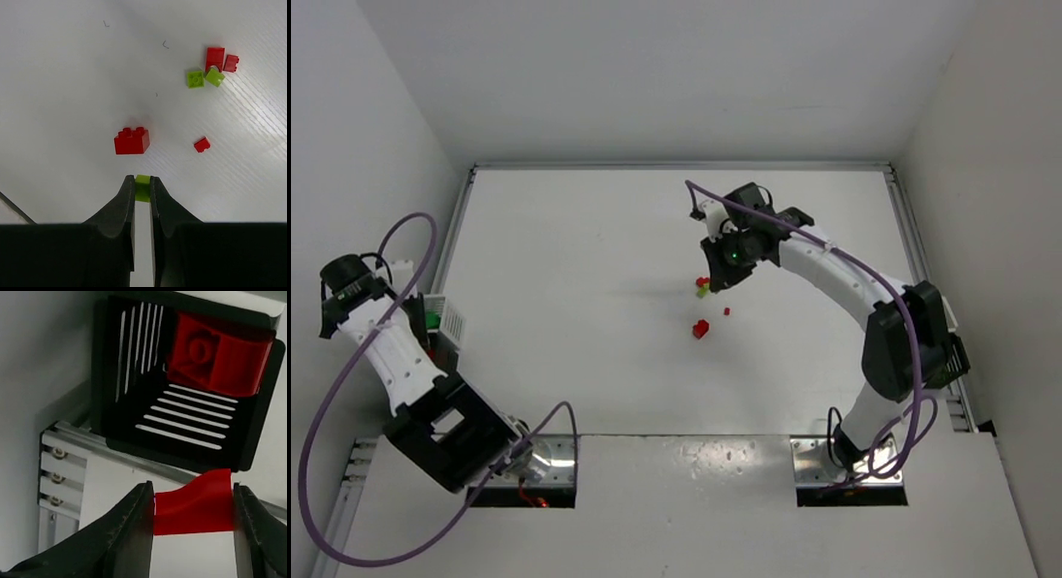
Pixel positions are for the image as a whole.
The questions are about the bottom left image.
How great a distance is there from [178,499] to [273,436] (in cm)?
16.1

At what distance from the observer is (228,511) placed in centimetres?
14.3

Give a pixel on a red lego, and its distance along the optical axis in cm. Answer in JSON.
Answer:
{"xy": [194, 508], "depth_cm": 14.4}

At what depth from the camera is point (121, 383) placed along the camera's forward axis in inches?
8.45

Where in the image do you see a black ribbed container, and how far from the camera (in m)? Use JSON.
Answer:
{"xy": [115, 358], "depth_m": 0.198}

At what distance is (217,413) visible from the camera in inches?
9.46

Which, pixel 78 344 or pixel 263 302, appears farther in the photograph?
pixel 78 344

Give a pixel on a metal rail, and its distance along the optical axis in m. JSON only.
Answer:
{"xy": [62, 474], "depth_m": 0.376}

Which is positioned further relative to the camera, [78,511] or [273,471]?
[78,511]

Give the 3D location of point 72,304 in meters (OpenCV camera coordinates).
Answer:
(-0.063, -0.118, 0.362)

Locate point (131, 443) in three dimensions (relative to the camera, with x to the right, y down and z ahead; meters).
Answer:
(-0.006, 0.005, 0.203)

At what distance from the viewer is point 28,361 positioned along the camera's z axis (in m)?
0.333

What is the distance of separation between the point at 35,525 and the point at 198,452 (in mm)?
293

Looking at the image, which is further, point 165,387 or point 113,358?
point 165,387

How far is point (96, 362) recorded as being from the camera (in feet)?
0.615

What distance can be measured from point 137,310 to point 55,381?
7.62 inches

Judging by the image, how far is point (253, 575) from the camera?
0.082 meters

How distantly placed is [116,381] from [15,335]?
0.450ft

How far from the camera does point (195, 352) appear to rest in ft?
0.694

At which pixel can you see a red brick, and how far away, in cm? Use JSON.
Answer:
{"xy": [217, 360], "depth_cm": 20.0}

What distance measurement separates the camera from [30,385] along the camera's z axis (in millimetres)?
346
